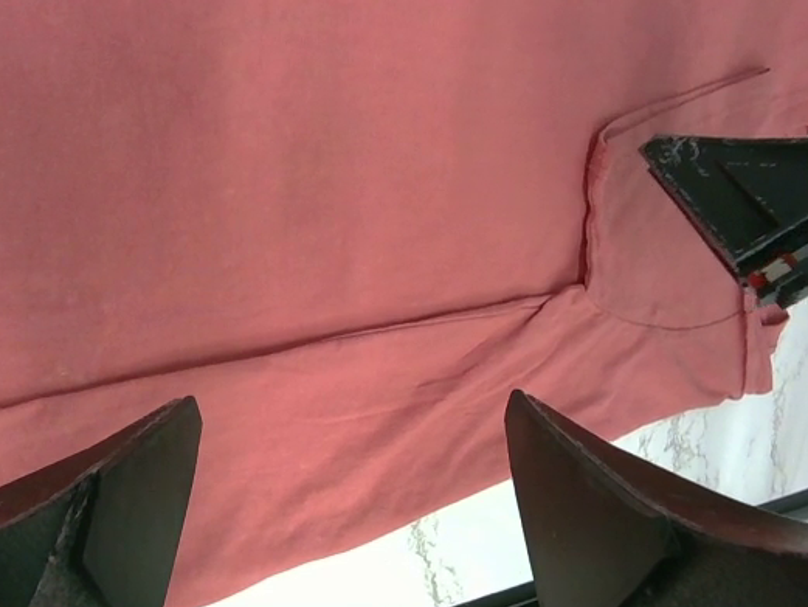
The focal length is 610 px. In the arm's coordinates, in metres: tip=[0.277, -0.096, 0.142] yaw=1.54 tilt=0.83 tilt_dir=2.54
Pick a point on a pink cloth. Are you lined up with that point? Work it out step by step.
Pink cloth: at (279, 190)
Spot straight below the gripper: (198, 322)
Offset right in the image ≈ 0.039 m
Offset up in the image ≈ 0.055 m
Image right, in the arm's axes = (cos(yaw), sin(yaw)) = (cos(1.54), sin(1.54)) = (0.031, 1.000)
Image up, in the arm's axes = (-sin(yaw), cos(yaw)) = (-1.000, 0.031)
Move = offset right × image right + offset up × image up = 0.039 × (0.031, 1.000) + 0.055 × (-1.000, 0.031) = (-0.054, 0.041) m
New position = tip + move = (0.277, -0.096) + (-0.054, 0.041) = (0.223, -0.055) m
Length of the move = √((-0.054)² + 0.041²) = 0.068 m
Lined up (within 0.02 m)? 0.068 ≥ 0.02, so no
